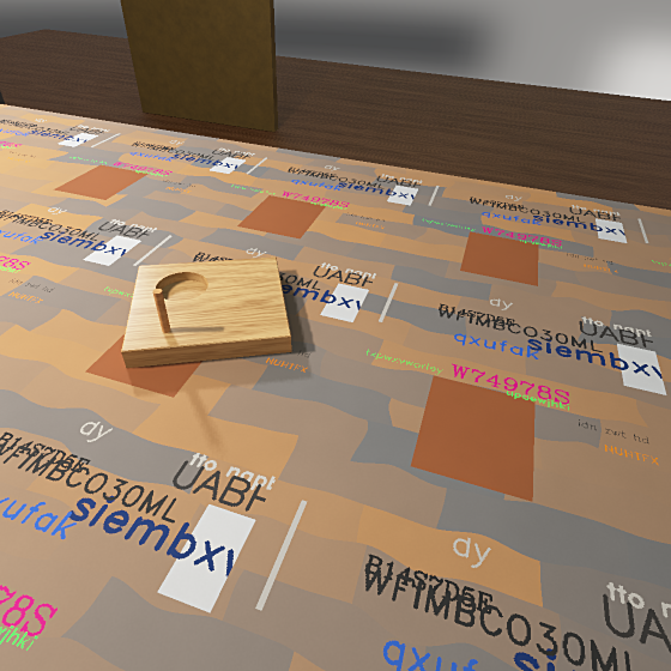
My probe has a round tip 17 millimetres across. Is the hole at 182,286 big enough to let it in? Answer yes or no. yes
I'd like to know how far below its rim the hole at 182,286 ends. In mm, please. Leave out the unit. 6
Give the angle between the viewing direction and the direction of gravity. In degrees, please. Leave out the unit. 50
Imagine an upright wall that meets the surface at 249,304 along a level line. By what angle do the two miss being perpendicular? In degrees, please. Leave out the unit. 0
